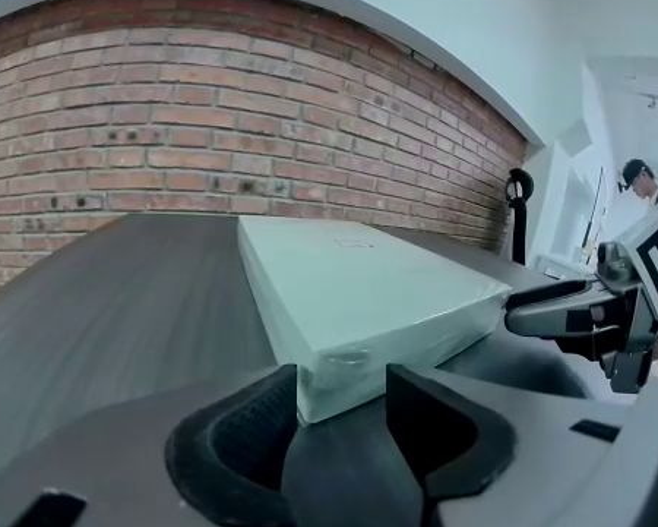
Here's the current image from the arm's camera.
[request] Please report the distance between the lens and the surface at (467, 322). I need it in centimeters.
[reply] About 14.6 centimeters from the camera.
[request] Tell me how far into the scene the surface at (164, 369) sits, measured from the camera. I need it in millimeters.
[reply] The depth is 131 millimeters.
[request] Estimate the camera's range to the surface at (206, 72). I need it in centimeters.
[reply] I'd say 44.5 centimeters.
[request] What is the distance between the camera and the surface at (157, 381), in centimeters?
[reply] It's 12.1 centimeters away.
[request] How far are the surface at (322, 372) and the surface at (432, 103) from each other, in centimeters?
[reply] About 99.5 centimeters, straight-line.
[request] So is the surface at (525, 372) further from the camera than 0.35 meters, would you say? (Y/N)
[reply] N
